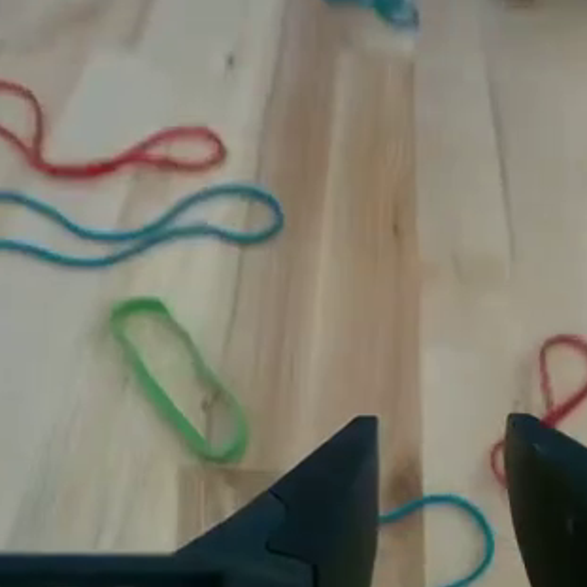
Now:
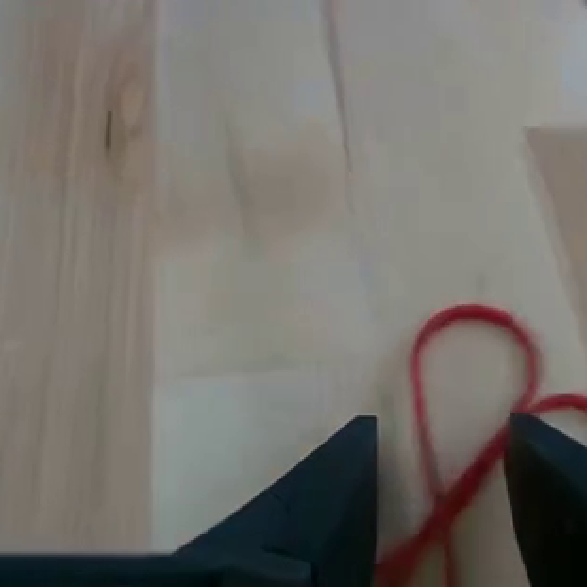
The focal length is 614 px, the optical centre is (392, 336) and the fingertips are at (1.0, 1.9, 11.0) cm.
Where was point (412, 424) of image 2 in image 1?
[540, 386]
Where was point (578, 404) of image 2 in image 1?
out of view
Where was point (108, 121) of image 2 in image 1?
[394, 225]
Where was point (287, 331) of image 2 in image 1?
[482, 335]
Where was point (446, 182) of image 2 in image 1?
[560, 277]
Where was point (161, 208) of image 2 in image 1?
[421, 271]
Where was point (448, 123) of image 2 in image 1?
[563, 250]
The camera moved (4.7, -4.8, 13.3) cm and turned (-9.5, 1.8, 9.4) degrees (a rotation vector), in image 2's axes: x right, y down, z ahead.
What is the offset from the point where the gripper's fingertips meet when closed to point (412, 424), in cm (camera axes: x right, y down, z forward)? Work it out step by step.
In image 1: (540, 386)
Lens distortion: small
Without the rotation = (540, 386) rotated by (9.5, -1.8, -9.4) degrees = (518, 261)
Shift in y = 261 − 424 = -163 px
Pixels from centre = 261 − 336 = -75 px
Depth = (focal length × move down − pixels from centre × move ahead) ÷ shift = (614 × (-4.8) − (-75) × 13.3) ÷ (-163) = (-2947.2 − (-997.5)) ÷ (-163) = -1949.7 ÷ (-163) = 12.0 cm
Right of the camera = (x − centre x) × depth ÷ focal length = (412 − 392) × 12.0 ÷ 614 = 0.4 cm
Down from the camera = (y − centre y) × depth ÷ focal length = (424 − 336) × 12.0 ÷ 614 = 1.7 cm
Offset = (right, down, depth) − fingertips = (0.4, 1.7, 12.0) − (1.0, 1.9, 11.0) = (-0.6, -0.2, 1.0) cm
Would closing now pinch that exact spot? maybe
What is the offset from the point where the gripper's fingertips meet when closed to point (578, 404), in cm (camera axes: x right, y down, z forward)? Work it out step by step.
In image 1: out of view, so can't triangulate
Depth by eye ≈ 12.3 cm
Right of the camera = (x − centre x) × depth ÷ focal length = (578 − 392) × 12.3 ÷ 614 = 3.7 cm
Down from the camera = (y − centre y) × depth ÷ focal length = (404 − 336) × 12.3 ÷ 614 = 1.4 cm
Offset = (right, down, depth) − fingertips = (3.7, 1.4, 12.3) − (1.0, 1.9, 11.0) = (2.7, -0.5, 1.3) cm
Would closing now pinch that exact spot? maybe
